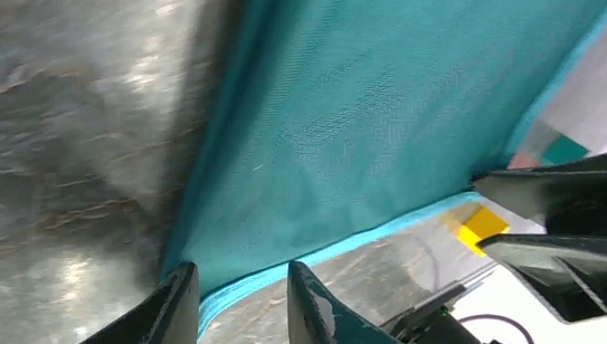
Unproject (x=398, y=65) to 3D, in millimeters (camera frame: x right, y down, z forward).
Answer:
(29, -33, 158)

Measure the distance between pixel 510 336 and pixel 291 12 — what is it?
2.780ft

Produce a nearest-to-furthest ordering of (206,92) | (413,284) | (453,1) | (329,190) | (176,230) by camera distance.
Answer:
(206,92)
(176,230)
(453,1)
(329,190)
(413,284)

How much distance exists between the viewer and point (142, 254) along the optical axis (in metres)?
0.129

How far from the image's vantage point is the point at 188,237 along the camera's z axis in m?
0.135

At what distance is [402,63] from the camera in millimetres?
160

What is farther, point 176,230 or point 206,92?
point 176,230

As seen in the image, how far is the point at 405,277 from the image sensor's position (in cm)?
39.0

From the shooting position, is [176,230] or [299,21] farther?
[176,230]

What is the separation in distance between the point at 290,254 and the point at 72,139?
0.112m

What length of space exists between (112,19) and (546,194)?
27.7 centimetres

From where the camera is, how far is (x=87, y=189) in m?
0.101

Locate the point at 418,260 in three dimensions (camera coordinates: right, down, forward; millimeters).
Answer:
(89, 70, 386)

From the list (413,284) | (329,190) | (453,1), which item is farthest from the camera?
(413,284)

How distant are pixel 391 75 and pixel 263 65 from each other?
2.31 inches

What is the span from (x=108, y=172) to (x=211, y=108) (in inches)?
1.10

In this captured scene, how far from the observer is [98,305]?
13.0 cm

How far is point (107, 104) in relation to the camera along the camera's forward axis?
0.300 ft

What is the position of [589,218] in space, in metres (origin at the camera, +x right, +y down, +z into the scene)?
(0.167, 0.028, 0.302)

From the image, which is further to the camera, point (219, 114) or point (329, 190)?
point (329, 190)

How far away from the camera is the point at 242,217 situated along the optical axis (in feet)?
0.485

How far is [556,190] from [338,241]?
15.1 cm

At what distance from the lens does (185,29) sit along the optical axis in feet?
0.310
